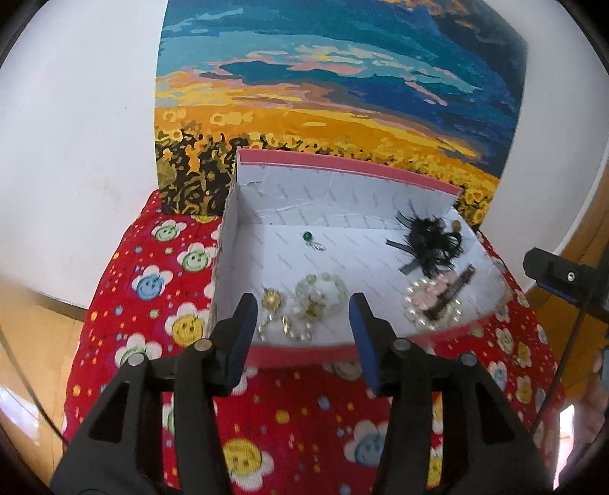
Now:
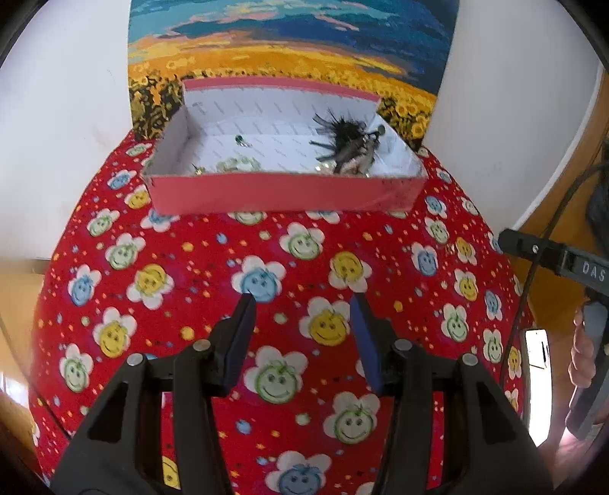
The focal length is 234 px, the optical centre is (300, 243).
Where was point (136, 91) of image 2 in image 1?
[165, 149]
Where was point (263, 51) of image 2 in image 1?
[343, 121]
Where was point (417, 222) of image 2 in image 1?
[491, 337]
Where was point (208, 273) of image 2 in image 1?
[314, 447]
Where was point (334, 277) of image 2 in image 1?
[435, 423]
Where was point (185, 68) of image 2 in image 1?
[237, 127]
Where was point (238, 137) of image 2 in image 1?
[306, 234]
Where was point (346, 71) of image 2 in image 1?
[428, 155]
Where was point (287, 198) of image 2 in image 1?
hidden
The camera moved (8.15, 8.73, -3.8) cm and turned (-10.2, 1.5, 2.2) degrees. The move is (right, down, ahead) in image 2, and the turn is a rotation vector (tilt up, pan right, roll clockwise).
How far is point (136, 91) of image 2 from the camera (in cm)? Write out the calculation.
Match in image 1: (165, 149)
Lens distortion: too large to triangulate
Estimated depth: about 21.9 cm
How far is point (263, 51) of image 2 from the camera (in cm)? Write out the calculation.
Match in image 1: (343, 121)
Lens distortion: too large to triangulate
Estimated depth: about 22.7 cm
